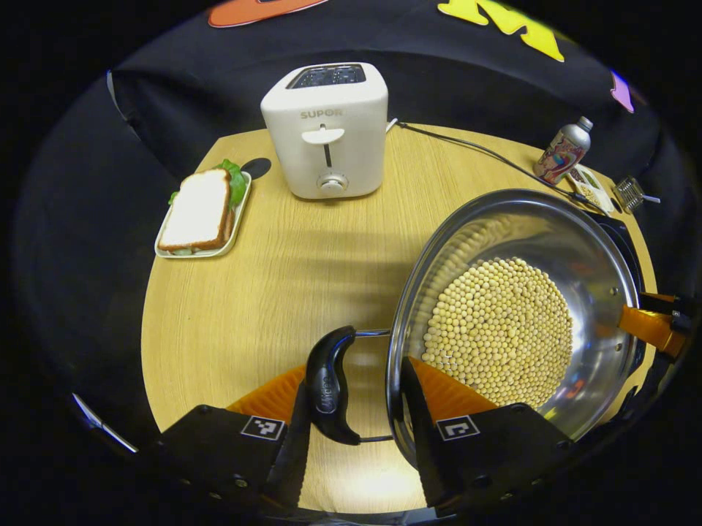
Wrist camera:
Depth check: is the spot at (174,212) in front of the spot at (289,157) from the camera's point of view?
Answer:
No
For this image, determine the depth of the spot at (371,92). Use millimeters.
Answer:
148
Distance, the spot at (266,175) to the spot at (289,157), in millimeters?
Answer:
120
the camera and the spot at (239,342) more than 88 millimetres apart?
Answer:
Yes
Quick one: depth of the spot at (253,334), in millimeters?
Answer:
213
